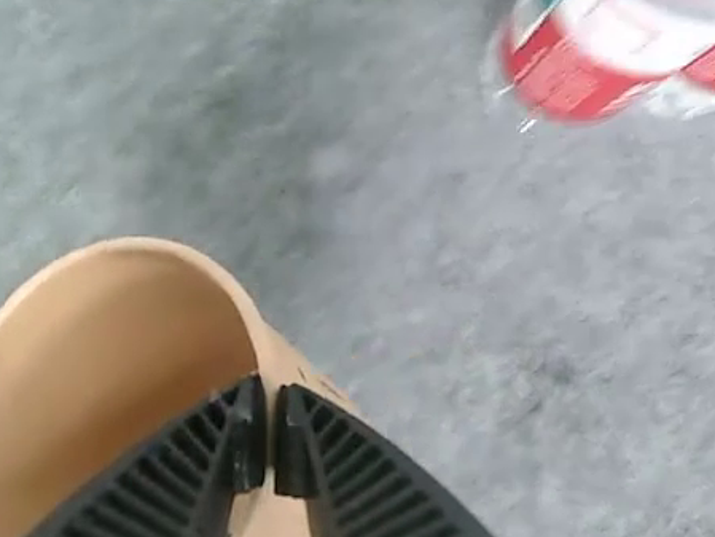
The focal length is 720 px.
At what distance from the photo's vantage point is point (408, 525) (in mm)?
94

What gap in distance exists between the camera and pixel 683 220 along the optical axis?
1.082 feet

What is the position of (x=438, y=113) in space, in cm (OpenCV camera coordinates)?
(3.5, -6.7, 32.1)

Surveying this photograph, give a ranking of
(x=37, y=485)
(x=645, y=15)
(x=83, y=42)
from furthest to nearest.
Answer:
(x=83, y=42) → (x=645, y=15) → (x=37, y=485)

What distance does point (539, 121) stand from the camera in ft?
1.069

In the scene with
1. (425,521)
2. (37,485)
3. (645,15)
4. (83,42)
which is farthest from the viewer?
(83,42)

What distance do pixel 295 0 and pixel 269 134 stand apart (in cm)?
6.1

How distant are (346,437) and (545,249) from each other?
228mm

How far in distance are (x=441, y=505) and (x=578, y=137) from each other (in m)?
0.261

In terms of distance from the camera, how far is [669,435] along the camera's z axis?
0.321 meters

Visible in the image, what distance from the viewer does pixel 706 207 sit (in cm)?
33.1

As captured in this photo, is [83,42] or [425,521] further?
[83,42]

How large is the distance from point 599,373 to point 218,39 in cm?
21.8

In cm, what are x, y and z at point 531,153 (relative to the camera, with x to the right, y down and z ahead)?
(7.5, -5.0, 32.4)

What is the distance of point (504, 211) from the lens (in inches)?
12.61

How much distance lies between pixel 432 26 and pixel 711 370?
0.192 metres

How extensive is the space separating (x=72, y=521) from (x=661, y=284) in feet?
0.954

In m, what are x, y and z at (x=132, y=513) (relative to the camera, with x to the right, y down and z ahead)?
(-0.030, 0.033, 0.094)

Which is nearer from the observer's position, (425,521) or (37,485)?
(425,521)

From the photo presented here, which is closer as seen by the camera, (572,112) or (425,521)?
(425,521)

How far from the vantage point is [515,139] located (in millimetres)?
324

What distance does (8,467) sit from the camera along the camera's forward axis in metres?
0.163

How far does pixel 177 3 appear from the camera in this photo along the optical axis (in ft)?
1.020
